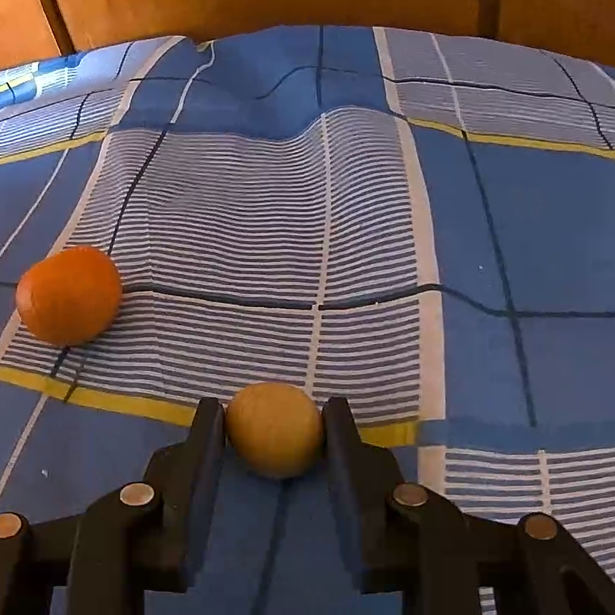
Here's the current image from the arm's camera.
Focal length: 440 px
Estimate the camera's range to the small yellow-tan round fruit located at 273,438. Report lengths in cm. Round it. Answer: It's roughly 11cm from the lens.
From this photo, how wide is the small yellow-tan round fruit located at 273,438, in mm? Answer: About 25mm across.
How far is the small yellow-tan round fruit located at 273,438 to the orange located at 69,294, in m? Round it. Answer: I'd say 0.09m.
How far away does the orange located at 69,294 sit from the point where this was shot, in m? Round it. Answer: Depth: 0.14m.
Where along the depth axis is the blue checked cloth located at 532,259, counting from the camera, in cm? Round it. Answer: The camera is 15cm from the blue checked cloth located at 532,259.
